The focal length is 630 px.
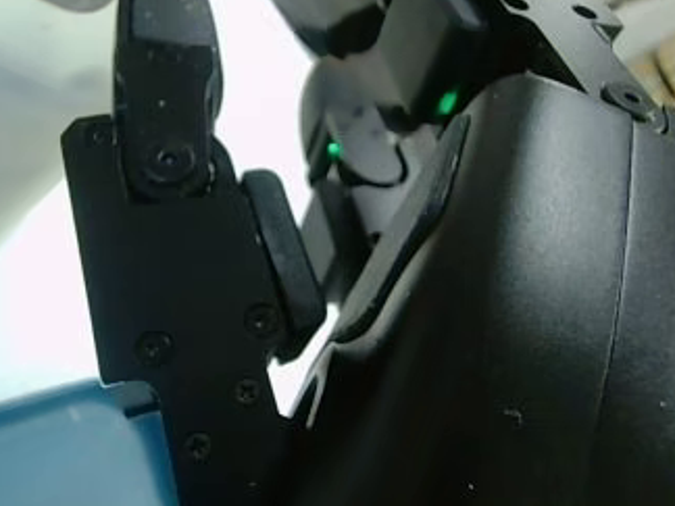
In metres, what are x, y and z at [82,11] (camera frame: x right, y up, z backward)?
(-0.049, 0.047, -0.117)

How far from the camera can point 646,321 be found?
63mm

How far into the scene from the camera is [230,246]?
0.251ft

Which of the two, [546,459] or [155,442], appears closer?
[546,459]

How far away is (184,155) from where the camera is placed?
0.260 ft

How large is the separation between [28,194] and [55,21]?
47 mm

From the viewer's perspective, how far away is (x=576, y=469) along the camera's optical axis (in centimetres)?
5.5

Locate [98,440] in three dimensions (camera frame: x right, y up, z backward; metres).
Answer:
(-0.097, -0.076, -0.256)

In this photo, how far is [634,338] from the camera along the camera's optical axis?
0.06m

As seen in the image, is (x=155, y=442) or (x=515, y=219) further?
(x=155, y=442)

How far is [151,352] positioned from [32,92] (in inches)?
2.63

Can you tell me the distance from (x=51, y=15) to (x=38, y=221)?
0.19 meters

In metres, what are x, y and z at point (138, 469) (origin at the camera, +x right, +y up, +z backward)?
(-0.083, -0.090, -0.264)

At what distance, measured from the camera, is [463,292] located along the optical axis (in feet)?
0.20

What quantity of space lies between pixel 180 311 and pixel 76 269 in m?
0.24

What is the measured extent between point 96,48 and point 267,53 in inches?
15.72

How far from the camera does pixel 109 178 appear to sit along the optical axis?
0.252ft

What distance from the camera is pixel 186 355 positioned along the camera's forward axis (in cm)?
7.1

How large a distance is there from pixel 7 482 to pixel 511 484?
222 millimetres

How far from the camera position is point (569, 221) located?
0.217 ft
